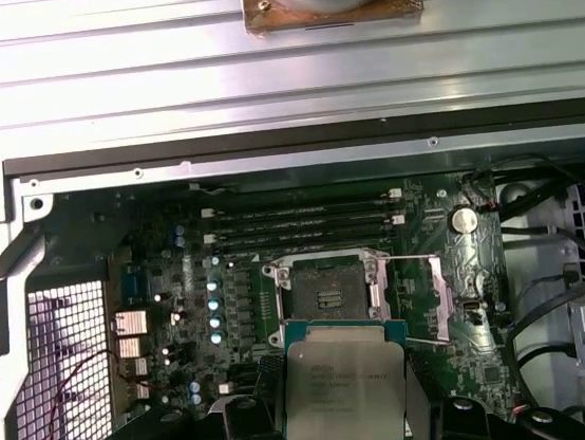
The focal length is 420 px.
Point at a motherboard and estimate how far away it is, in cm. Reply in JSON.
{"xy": [227, 262], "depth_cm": 33.8}
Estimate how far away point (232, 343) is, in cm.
33.4
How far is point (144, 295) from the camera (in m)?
0.335
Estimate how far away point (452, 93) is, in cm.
36.4
